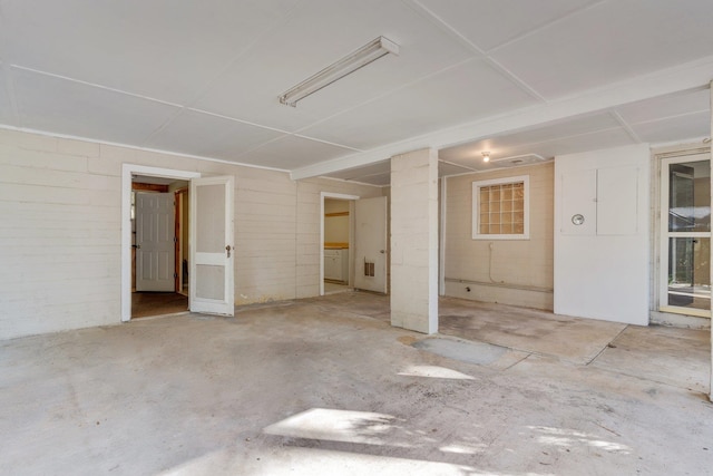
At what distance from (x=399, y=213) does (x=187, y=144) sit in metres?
3.12

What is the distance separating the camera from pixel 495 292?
256 inches

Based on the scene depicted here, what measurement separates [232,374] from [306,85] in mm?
2617

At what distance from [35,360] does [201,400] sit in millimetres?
2137

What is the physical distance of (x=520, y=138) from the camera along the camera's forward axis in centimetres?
443

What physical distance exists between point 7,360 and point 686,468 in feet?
17.7

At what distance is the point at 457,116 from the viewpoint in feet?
12.1

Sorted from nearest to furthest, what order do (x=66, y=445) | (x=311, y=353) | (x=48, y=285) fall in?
(x=66, y=445)
(x=311, y=353)
(x=48, y=285)

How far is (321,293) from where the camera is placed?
23.4 ft

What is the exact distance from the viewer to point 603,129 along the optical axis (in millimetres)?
4141

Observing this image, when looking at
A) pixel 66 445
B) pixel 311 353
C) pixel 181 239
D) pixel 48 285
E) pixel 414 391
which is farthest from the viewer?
pixel 181 239

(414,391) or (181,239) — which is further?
(181,239)

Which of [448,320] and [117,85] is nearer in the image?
[117,85]

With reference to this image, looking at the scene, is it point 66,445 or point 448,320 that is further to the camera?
point 448,320

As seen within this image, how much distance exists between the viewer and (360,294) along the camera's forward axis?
7.37 meters

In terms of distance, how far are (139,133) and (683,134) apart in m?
6.85

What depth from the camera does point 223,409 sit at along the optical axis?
2.44m

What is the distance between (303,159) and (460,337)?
365 cm

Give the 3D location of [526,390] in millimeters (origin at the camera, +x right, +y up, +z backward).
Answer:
(1362, -1224, -2752)

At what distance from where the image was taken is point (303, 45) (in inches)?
92.0

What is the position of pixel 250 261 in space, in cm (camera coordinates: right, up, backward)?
(-190, -42, -612)

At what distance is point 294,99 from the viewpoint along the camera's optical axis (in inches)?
125

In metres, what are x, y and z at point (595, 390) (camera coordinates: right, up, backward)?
(1.92, -1.23, -2.76)
